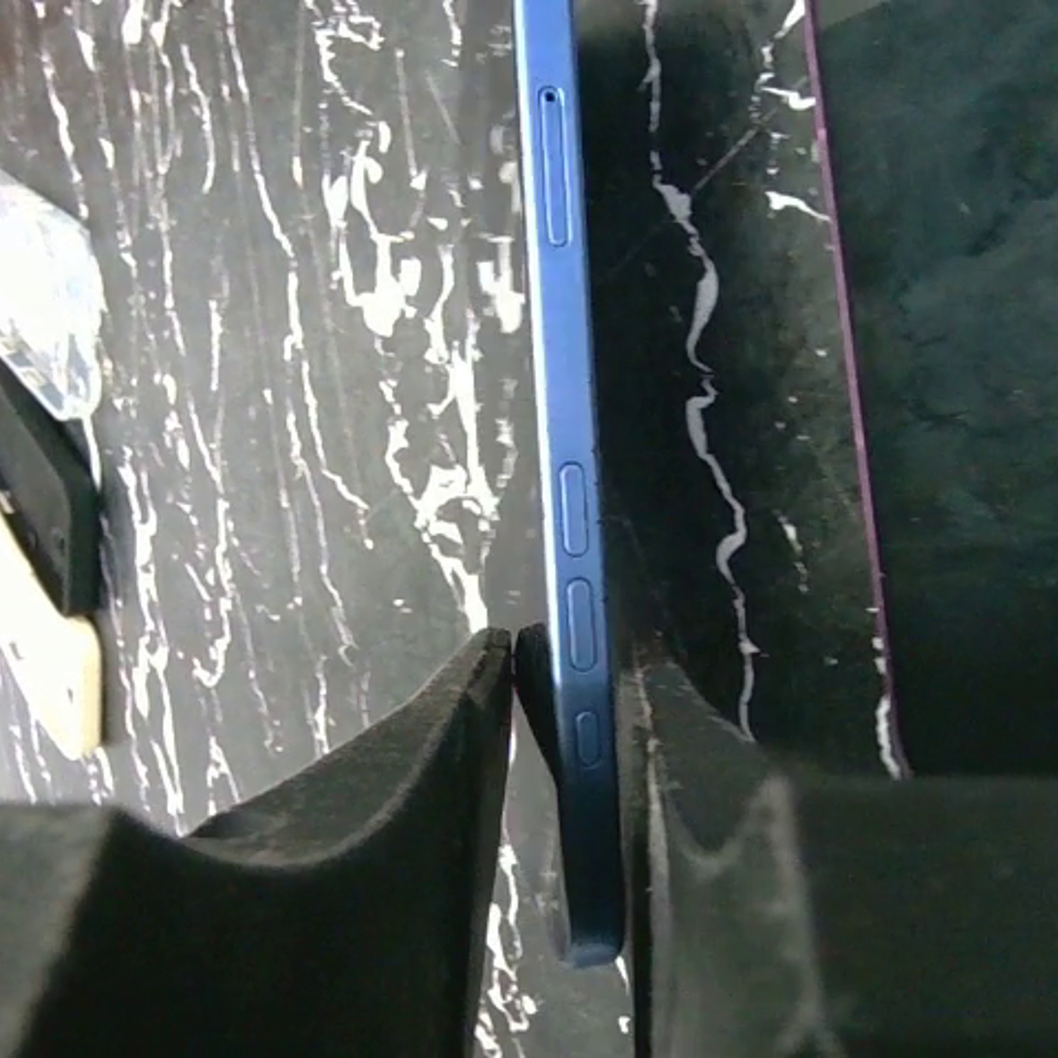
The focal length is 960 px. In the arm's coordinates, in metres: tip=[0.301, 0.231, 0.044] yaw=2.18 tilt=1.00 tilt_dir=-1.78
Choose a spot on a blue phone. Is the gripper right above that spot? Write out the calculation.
Blue phone: at (591, 926)
Where the gripper would land: (687, 612)
Error right in the image: about 0.024 m (as if seen from straight overhead; perspective puts the point's pixel left of the landing spot)
Error up in the image: about -0.030 m
Image right, in the arm's axes = (cos(yaw), sin(yaw)) = (cos(2.18), sin(2.18)) = (-0.572, 0.820)
Image up, in the arm's axes = (-sin(yaw), cos(yaw)) = (-0.820, -0.572)
Move = error right * image right + error up * image up = 0.024 * (-0.572, 0.820) + (-0.030) * (-0.820, -0.572) = (0.011, 0.037) m
Target = tip + move = (0.301, 0.231) + (0.011, 0.037) = (0.312, 0.268) m
Distance to move = sqrt(0.011^2 + 0.037^2) = 0.039 m
Lined up (within 0.02 m)? 0.039 >= 0.02, so no
